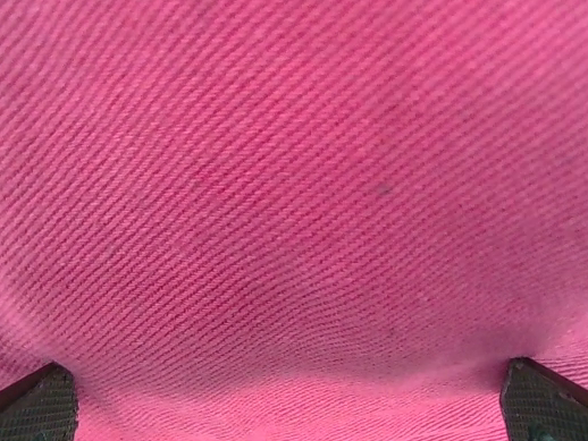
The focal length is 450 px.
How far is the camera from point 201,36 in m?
0.07

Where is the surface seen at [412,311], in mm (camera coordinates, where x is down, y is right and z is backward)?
(19, 24, -91)

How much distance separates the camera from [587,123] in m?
0.08

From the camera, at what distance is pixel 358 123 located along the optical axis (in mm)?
77

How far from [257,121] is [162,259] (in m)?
0.03

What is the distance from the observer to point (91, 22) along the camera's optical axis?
0.226ft

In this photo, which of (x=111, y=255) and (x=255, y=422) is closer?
(x=111, y=255)

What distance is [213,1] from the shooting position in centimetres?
6.8

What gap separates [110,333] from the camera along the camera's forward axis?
89 mm

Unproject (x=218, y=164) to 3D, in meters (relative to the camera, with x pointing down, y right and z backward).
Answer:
(-0.010, -0.013, -0.078)

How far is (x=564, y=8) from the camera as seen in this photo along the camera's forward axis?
0.232 ft

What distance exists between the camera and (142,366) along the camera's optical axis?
0.305ft

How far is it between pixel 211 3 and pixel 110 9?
0.02 m

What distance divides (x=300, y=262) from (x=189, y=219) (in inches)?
0.88

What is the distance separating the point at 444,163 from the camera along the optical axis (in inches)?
3.15

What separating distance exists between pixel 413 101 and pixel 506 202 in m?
0.03

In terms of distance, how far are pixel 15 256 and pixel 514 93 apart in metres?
0.10

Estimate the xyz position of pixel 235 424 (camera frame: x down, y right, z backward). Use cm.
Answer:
(5.0, -1.4, -10.7)

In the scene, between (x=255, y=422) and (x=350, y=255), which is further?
(x=255, y=422)

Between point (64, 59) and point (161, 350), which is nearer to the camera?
point (64, 59)

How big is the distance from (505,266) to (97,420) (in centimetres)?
9.7
